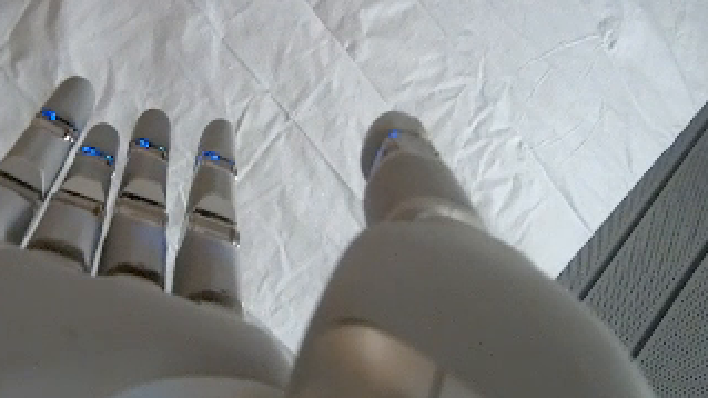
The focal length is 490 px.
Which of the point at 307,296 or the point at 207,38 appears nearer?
the point at 207,38

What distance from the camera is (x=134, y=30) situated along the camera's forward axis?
49.7 cm

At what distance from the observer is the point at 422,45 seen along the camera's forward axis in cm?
70.5

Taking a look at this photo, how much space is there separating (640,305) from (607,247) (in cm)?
15.1

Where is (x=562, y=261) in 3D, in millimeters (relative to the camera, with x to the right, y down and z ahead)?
(300, 84, 894)

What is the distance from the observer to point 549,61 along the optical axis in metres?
0.82

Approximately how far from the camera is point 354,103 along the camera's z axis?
66.3 cm

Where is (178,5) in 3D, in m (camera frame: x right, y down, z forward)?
(-0.199, -0.206, 0.522)

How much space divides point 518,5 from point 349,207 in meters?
0.36

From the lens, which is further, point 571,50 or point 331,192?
point 571,50

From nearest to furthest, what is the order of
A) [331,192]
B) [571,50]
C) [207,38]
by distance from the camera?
[207,38] < [331,192] < [571,50]

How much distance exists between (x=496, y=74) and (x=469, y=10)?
0.311 ft

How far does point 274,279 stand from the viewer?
63.5cm

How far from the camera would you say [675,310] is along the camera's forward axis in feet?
5.19

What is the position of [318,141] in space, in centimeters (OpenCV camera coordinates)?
(-4.9, -6.9, 64.2)

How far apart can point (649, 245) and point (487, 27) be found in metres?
1.16

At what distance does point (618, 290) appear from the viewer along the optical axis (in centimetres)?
163.1

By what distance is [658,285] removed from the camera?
1625mm

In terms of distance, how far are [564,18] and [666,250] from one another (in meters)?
1.06

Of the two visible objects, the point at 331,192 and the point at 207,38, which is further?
the point at 331,192

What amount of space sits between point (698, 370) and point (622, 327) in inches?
6.12

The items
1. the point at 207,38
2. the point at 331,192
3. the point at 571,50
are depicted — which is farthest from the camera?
the point at 571,50

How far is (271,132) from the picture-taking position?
23.82 inches
